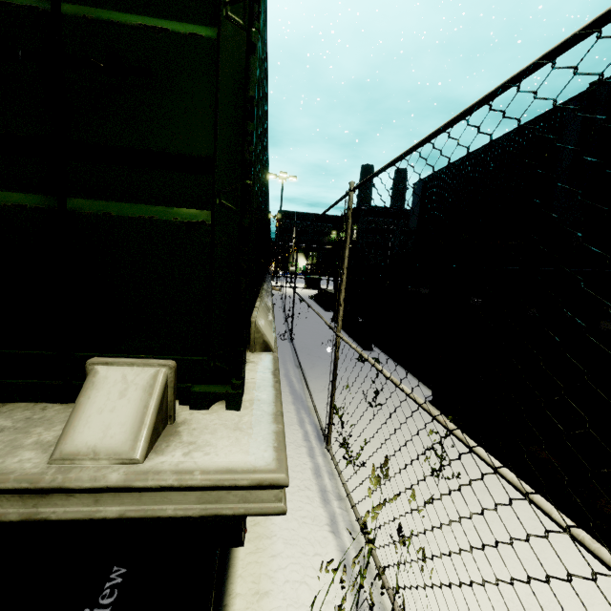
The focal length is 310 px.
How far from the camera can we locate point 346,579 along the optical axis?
2135 mm

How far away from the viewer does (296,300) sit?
19.2 meters

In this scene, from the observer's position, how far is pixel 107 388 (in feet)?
3.61

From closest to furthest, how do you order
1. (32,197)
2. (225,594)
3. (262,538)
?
1. (32,197)
2. (225,594)
3. (262,538)

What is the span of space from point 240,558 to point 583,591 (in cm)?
257

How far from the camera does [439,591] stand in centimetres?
221

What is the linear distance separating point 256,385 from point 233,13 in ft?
5.36

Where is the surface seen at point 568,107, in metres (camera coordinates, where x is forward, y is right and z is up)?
(1.02, 0.88, 0.66)

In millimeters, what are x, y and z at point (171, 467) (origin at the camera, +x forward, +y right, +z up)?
(972, -427, -515)

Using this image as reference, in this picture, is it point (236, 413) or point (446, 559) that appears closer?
point (236, 413)

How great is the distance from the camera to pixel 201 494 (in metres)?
0.96

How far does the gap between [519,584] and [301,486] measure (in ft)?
5.95

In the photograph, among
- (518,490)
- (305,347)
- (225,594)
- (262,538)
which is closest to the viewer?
(518,490)

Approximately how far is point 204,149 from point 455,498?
377cm

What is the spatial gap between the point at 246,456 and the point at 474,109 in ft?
5.96

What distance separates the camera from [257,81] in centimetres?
122

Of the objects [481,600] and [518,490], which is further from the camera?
[481,600]

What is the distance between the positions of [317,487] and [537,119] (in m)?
10.5

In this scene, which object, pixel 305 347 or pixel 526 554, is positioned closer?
pixel 526 554

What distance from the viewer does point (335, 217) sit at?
77562 mm

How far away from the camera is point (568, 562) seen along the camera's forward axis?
8.21 ft

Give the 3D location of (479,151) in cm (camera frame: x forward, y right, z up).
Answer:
(1055, 602, 532)

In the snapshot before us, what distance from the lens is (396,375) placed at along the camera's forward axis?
6.73m
